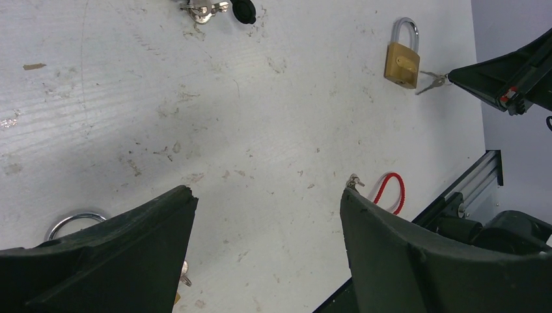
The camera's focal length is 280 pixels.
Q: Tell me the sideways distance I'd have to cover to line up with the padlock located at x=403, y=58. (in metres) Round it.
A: right: 0.19m
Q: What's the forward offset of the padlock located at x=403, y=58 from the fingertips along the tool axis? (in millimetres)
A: about 298mm
